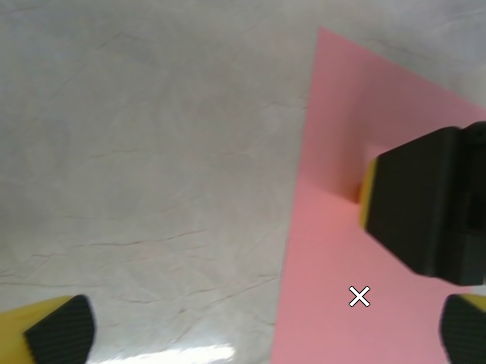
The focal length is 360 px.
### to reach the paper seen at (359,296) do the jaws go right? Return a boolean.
true

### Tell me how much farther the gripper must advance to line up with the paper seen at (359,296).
8.9 cm forward.

